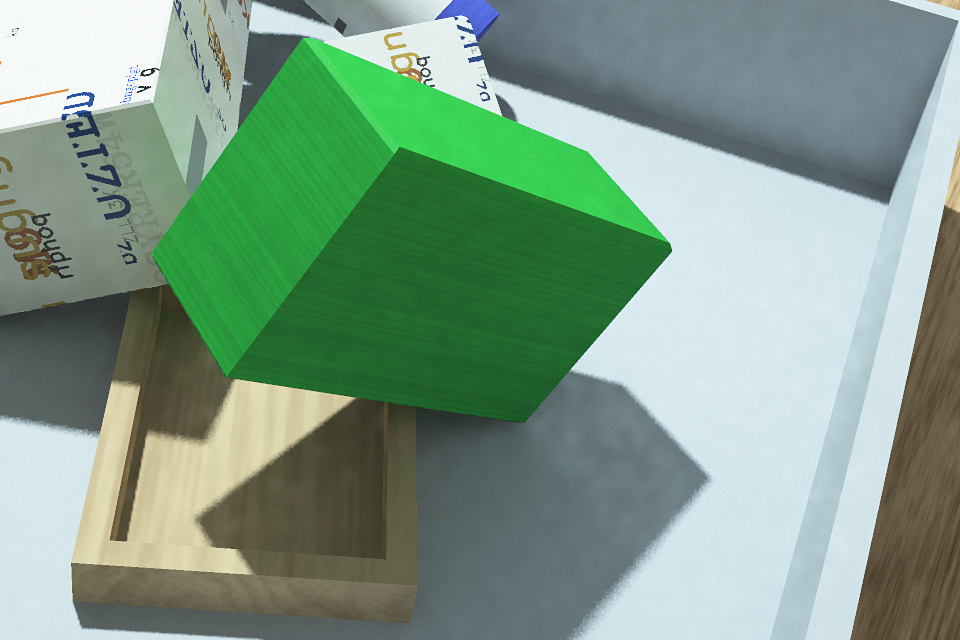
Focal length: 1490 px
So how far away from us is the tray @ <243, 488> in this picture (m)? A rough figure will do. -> 0.40 m.
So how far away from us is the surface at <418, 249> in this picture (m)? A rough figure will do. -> 0.35 m.
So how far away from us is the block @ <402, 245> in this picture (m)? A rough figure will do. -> 0.35 m.
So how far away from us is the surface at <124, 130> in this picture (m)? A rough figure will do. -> 0.39 m.
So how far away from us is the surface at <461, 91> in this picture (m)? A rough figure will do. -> 0.50 m.
